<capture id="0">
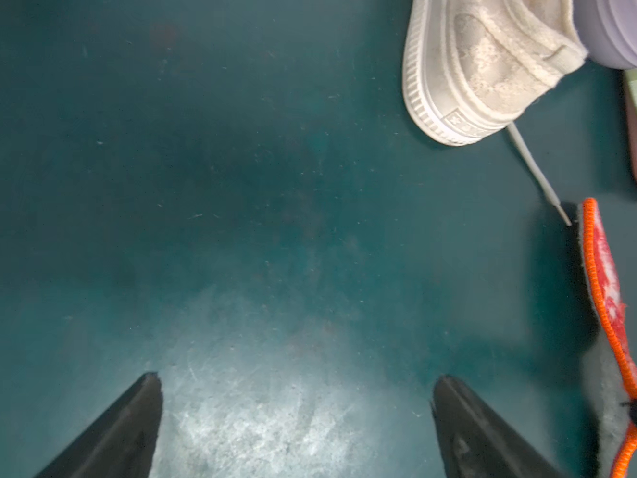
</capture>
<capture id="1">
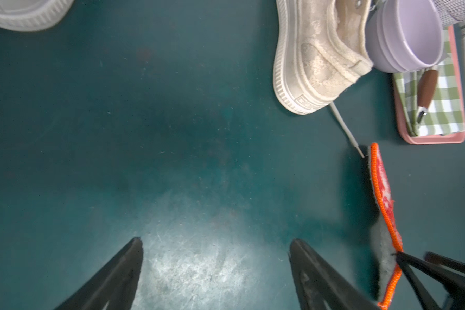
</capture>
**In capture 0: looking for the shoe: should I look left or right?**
right

